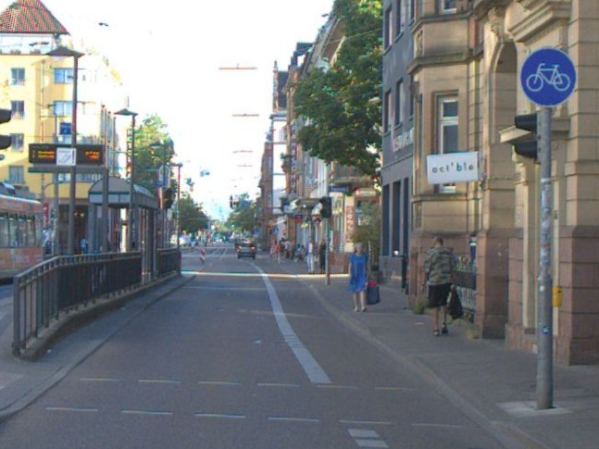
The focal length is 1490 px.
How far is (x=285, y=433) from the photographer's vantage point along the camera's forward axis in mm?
12554

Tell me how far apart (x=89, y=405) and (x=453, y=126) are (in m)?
23.8

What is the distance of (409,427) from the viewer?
13799 millimetres

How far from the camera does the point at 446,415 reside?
49.6 feet

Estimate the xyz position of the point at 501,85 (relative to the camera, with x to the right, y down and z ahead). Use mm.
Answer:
(3580, -2340, 26668)

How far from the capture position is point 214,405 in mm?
14639

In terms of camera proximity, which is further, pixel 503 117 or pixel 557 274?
pixel 503 117

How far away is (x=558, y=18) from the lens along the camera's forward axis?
20644 mm

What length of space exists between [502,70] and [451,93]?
7449 mm

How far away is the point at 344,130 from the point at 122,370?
45.0 metres

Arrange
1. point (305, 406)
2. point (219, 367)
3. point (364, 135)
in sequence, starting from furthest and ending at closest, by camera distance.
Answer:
point (364, 135) > point (219, 367) > point (305, 406)

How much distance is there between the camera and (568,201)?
20.7m

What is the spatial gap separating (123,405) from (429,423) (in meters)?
2.91

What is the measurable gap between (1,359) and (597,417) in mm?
7596

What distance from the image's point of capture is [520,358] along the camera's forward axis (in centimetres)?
2187

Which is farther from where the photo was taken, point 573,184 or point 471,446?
point 573,184

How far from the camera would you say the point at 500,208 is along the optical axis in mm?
26626

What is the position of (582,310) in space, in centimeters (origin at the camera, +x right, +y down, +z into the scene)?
(377, 110, 2002)

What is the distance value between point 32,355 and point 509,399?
5995 millimetres

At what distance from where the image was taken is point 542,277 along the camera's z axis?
2273 centimetres

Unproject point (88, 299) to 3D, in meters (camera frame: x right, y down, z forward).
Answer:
(-4.01, 1.36, 28.27)

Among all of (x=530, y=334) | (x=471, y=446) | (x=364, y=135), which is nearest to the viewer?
(x=471, y=446)

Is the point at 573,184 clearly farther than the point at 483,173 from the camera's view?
No
